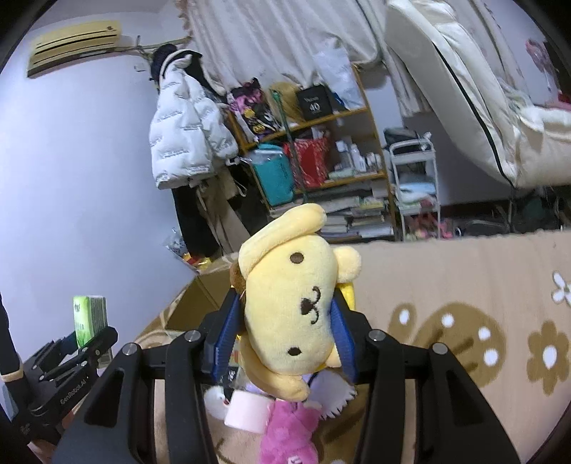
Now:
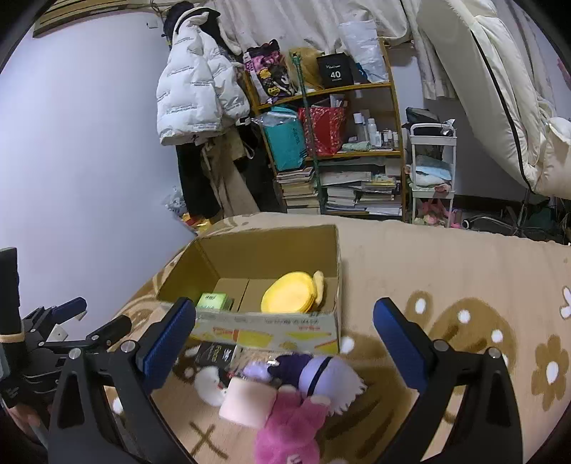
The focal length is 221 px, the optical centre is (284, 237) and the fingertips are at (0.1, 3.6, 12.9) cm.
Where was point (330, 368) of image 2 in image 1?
[319, 377]
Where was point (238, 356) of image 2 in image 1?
[241, 376]
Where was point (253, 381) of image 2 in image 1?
[253, 394]
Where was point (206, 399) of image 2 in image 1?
[213, 414]
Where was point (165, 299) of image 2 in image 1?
[175, 329]
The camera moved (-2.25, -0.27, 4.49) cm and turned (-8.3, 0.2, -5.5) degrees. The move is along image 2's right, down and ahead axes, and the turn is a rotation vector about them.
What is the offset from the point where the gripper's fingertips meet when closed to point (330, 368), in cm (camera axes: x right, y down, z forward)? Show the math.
Match in image 1: (319, 377)
Lens distortion: too large to triangulate
Estimated depth ≈ 20.4 cm
Right of the camera ≈ 4.9 cm
Down from the camera ≈ 14.2 cm
From the fingertips = (right, down, depth) - fingertips = (4.9, 14.2, 20.4) - (0.1, 3.6, 12.9) = (4.8, 10.6, 7.5) cm
Is that point where the fingertips would close? no
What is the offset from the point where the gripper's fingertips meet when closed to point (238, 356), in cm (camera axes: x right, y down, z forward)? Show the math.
Match in image 1: (241, 376)
Lens distortion: too large to triangulate
Estimated depth ≈ 27.9 cm
Right of the camera ≈ -6.7 cm
Down from the camera ≈ 17.2 cm
From the fingertips = (right, down, depth) - fingertips = (-6.7, 17.2, 27.9) - (0.1, 3.6, 12.9) = (-6.8, 13.6, 15.0) cm
Is that point where the fingertips would close? no
